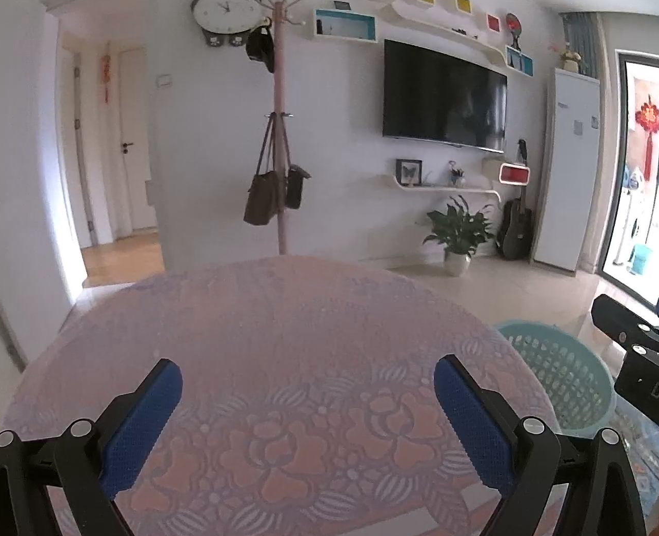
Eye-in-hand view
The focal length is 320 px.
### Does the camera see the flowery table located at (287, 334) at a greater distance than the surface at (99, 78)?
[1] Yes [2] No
2

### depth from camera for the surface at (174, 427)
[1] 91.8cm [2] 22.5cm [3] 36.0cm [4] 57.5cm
2

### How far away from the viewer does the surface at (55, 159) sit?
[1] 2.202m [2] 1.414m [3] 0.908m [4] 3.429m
2

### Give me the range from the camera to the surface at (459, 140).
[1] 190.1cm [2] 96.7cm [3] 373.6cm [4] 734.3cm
1

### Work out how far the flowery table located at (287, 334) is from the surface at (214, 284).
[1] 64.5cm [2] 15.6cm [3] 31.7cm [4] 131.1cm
2

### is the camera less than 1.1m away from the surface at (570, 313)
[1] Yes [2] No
2

